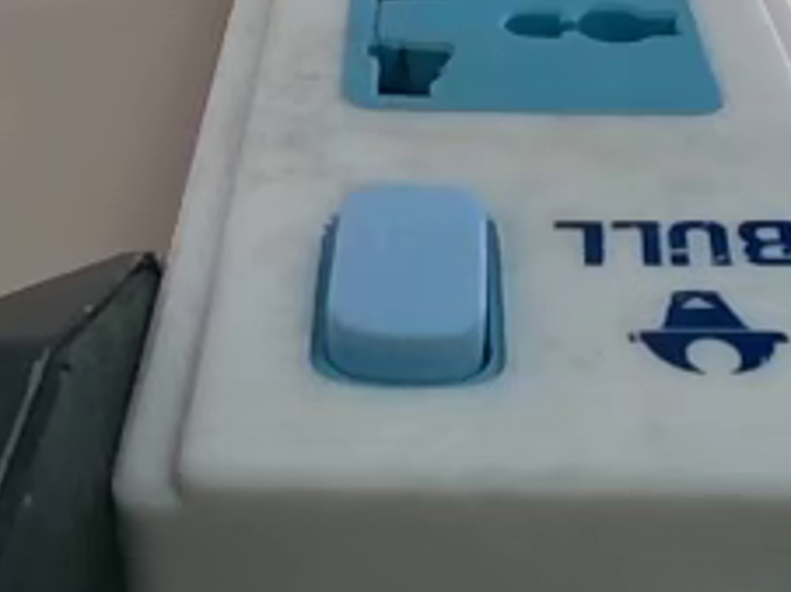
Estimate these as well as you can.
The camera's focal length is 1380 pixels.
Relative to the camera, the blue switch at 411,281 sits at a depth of 9 centimeters.
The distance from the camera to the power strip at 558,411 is 9 centimeters.
